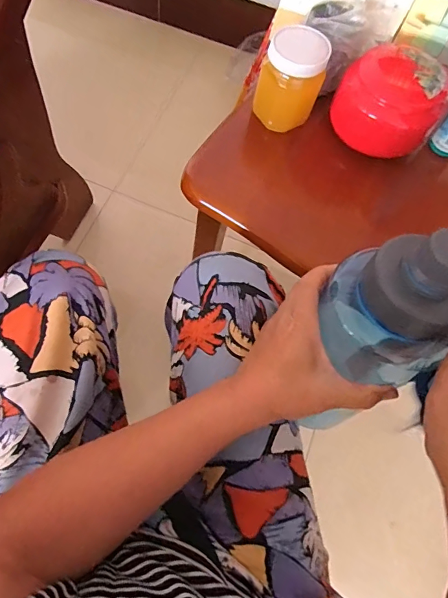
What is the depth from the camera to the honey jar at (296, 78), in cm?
53.0
